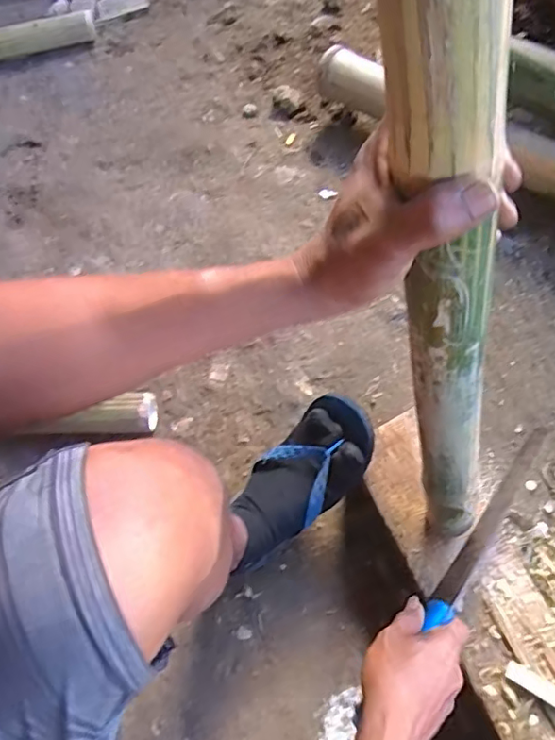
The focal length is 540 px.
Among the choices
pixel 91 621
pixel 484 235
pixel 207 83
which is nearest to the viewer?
pixel 91 621

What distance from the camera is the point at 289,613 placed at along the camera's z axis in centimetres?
66.3

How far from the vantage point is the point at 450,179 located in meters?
0.24

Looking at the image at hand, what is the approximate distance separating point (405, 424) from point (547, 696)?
0.28 m

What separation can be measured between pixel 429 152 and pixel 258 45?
37.95 inches

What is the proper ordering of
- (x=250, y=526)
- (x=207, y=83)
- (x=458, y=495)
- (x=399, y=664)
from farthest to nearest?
(x=207, y=83), (x=250, y=526), (x=458, y=495), (x=399, y=664)

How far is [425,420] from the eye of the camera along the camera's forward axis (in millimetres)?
412

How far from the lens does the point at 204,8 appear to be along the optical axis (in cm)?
107.4

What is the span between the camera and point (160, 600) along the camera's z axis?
243 millimetres

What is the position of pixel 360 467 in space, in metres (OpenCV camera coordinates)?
(0.091, 0.104, 0.590)

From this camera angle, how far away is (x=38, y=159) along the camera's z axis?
3.078 feet

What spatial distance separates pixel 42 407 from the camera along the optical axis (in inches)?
12.41

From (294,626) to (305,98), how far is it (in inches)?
33.45

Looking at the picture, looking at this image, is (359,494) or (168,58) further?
(168,58)

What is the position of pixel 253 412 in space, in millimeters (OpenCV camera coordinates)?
(-30, 55, 746)

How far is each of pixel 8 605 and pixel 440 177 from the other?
0.25 m

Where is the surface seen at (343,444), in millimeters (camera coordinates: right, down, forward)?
(73, 79, 590)

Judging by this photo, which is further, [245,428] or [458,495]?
[245,428]

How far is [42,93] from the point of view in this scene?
101.8 cm

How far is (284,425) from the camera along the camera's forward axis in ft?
2.41

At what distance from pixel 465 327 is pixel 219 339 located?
0.15m
